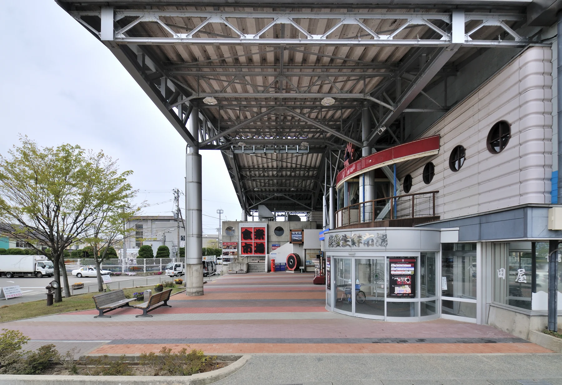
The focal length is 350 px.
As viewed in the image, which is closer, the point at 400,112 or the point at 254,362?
the point at 254,362

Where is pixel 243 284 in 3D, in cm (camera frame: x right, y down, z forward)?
(-242, 588, 2245)

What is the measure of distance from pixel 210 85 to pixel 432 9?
9687 mm

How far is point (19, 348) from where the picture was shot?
6.79 metres

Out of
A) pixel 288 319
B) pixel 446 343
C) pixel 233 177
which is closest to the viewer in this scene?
pixel 446 343

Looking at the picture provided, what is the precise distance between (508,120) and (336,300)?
736 cm

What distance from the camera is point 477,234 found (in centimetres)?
982

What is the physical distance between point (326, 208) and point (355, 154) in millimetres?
14212

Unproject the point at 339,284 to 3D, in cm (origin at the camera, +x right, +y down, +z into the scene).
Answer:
(195, 308, 1177)

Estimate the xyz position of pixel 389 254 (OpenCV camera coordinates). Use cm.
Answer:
(327, 188, 1063)

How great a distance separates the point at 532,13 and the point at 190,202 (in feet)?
48.4

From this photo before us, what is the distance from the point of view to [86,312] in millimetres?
12508

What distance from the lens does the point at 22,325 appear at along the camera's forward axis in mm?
10555

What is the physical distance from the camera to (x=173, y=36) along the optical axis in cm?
970

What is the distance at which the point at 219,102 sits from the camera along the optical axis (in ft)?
61.6

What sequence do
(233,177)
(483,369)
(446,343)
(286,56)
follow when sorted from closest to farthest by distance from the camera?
(483,369)
(446,343)
(286,56)
(233,177)

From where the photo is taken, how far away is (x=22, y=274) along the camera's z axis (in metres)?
35.0

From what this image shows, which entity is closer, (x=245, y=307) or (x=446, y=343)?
(x=446, y=343)

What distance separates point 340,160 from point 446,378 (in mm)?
23619

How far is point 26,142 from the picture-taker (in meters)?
15.7

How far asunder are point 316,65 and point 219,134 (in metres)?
6.30

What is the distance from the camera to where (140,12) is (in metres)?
9.09

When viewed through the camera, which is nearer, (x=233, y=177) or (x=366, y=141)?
(x=366, y=141)
